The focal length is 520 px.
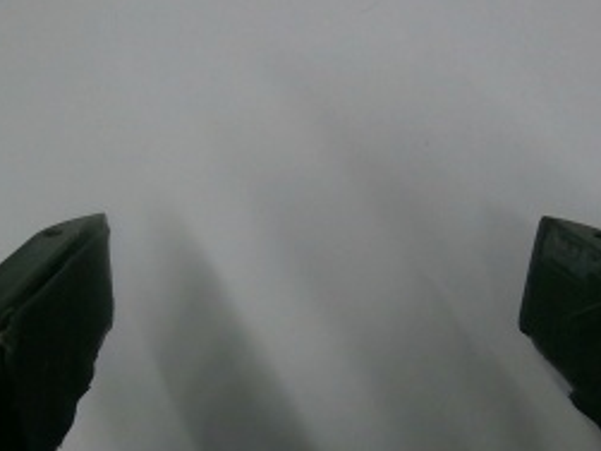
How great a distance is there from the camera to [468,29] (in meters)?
0.161

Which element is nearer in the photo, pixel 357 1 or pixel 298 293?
pixel 298 293

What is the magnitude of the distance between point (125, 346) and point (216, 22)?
10.7 cm

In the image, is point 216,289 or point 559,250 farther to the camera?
point 216,289

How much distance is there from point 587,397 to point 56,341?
0.260 ft

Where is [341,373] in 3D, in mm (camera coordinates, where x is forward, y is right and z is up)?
(121, 9, -34)

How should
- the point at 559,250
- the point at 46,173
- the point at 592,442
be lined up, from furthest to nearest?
the point at 46,173 > the point at 592,442 > the point at 559,250

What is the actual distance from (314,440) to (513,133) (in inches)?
3.75

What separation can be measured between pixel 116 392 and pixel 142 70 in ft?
0.322

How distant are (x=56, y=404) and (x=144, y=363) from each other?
0.054 m

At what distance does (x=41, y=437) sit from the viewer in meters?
0.067

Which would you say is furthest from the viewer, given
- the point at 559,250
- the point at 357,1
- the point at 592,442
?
the point at 357,1

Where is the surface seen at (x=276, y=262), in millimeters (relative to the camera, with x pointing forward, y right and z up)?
(133, -6, -9)

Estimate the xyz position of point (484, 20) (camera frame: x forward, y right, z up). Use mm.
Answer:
(163, 56, 63)

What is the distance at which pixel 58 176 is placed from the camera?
14.8 centimetres

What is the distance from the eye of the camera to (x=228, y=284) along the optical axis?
131mm

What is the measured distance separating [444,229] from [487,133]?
0.105 ft

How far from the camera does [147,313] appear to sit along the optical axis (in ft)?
0.423

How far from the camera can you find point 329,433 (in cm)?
11.6

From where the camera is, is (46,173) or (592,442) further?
(46,173)

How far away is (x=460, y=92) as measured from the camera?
0.152 m

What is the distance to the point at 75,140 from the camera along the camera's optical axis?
152 mm

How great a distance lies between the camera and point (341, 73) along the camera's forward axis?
157 mm
